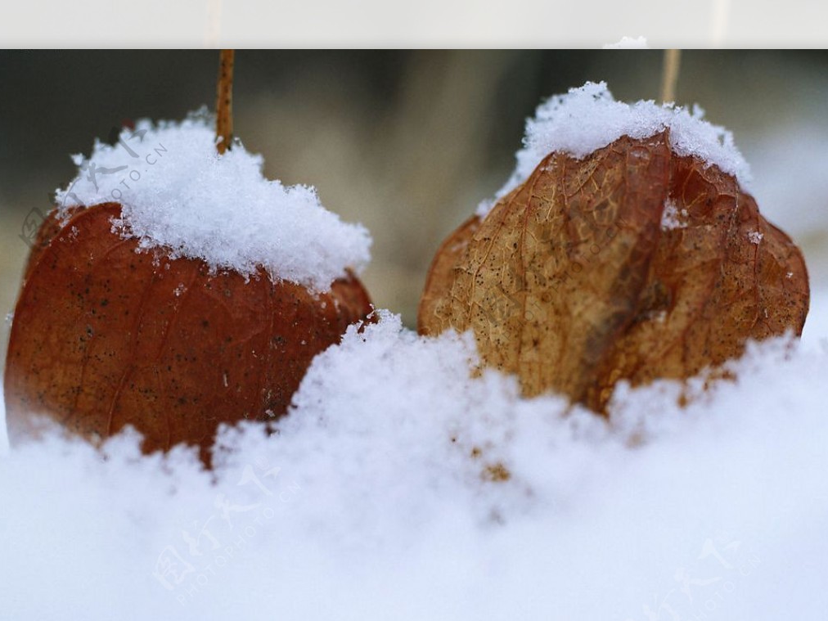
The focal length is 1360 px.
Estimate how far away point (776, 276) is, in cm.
16.2
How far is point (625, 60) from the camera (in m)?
0.188
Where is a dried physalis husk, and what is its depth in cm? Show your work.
Location: (618, 273)
Edges: (423, 294), (800, 255)
Span in pixels = √((800 - 423)² + (294 - 255)²) = 379 px
Actual span ≈ 4.4 cm
Depth = focal length · actual span / span in pixels = 1360 · 4.4 / 379 = 15.8 cm
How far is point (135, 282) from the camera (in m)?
0.163
